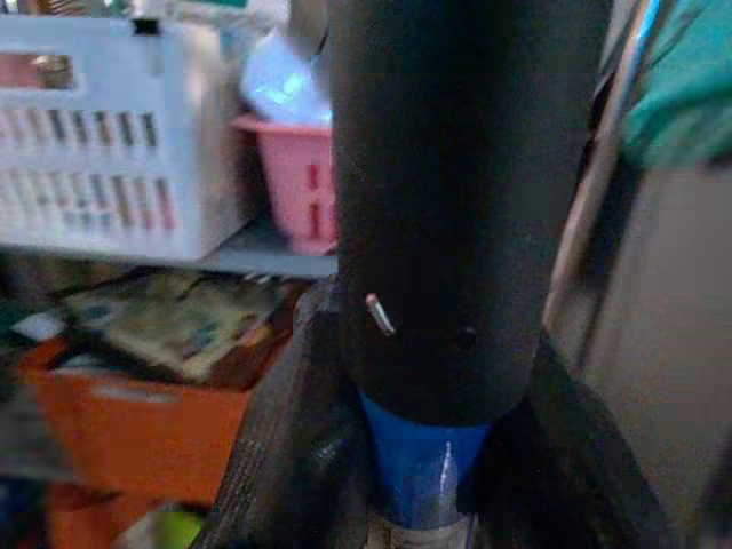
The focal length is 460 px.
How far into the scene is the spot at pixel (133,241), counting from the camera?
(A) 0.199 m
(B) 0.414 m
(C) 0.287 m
(B)
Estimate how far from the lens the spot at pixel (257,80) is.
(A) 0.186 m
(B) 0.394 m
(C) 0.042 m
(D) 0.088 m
(B)
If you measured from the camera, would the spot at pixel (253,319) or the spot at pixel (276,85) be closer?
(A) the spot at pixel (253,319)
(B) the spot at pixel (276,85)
(B)
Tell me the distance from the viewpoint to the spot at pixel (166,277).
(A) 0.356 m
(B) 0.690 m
(B)
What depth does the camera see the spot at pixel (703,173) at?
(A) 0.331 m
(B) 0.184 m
(A)
